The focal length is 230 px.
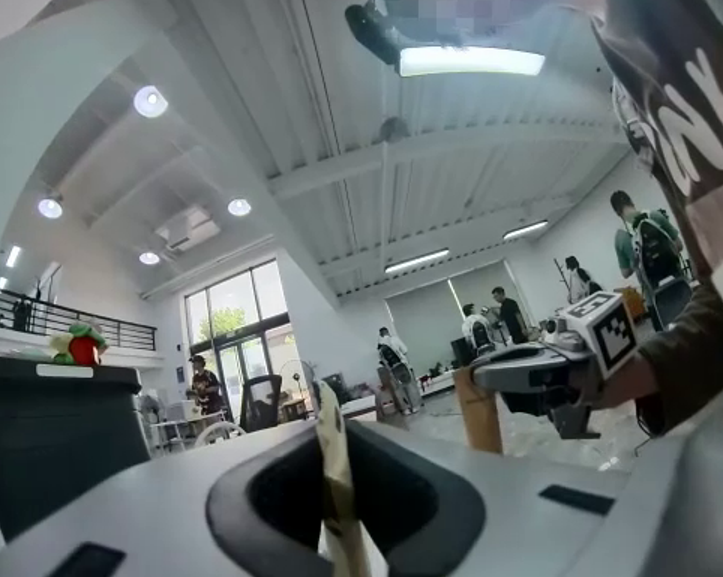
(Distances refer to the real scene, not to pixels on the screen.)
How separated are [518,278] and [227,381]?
8.26 m

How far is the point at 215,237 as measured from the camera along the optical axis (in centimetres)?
560.4

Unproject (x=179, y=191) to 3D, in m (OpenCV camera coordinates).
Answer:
(-4.375, -2.538, 4.363)

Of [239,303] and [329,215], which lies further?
[239,303]

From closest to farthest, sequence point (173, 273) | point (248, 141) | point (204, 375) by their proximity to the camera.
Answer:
point (248, 141)
point (204, 375)
point (173, 273)

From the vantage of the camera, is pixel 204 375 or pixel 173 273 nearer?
pixel 204 375

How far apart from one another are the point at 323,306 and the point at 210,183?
4.13 m

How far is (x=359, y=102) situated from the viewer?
1500mm

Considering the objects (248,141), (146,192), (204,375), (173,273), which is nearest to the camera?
(248,141)

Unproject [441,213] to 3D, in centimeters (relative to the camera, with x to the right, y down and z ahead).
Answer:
(128.5, -120.4, 351.5)

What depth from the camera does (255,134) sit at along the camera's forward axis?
142.2 cm

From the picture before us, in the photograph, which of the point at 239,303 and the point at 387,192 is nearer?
the point at 387,192

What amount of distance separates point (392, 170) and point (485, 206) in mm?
2329

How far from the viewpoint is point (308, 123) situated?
1.53 m

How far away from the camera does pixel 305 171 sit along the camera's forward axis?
1.88 m

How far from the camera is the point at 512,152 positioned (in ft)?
8.13

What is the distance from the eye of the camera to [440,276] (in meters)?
5.61

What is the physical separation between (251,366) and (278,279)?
2381 millimetres

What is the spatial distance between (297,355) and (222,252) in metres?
3.48

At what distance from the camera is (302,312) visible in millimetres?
5269

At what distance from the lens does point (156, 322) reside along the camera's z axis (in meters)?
5.36

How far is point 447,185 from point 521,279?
433.6 centimetres

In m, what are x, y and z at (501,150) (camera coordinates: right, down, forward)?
(1.764, -1.738, 2.436)
